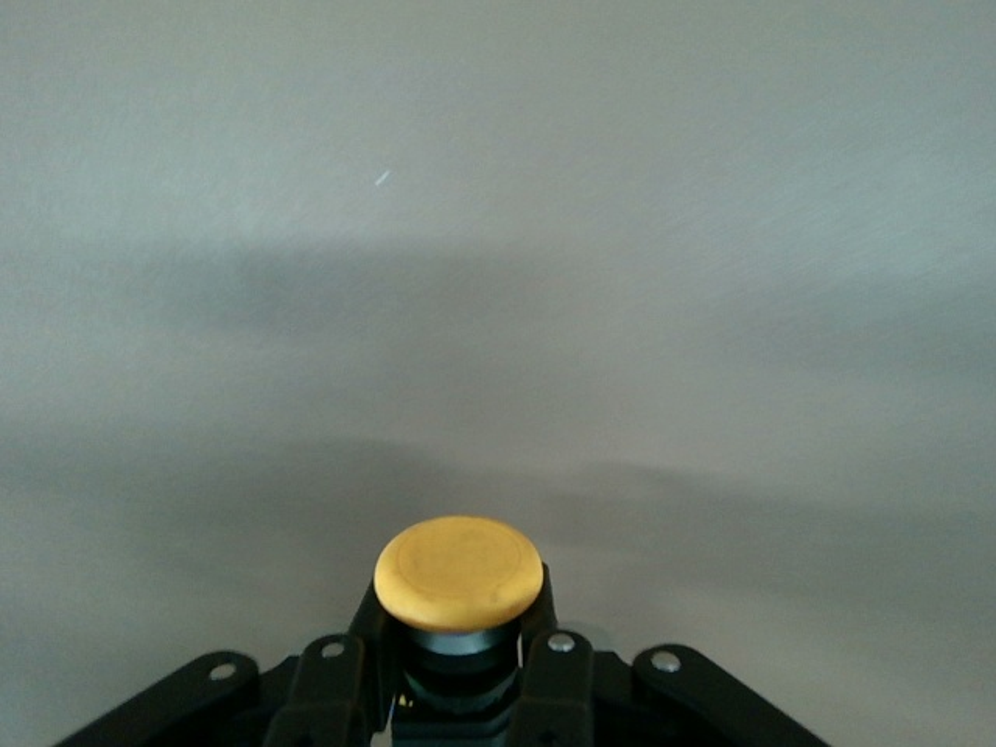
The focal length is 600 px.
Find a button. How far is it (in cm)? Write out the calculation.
Pixel: (461, 573)
Edges: (374, 577), (543, 571)
Apparent span = sqrt((543 - 374)**2 + (577 - 571)**2) = 169 px
True span ~ 3.8 cm
Depth = focal length * true span / apparent span = 600 * 3.8 / 169 = 13.5 cm
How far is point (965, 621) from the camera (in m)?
0.218
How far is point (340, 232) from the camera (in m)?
0.218
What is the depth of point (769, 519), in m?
0.222
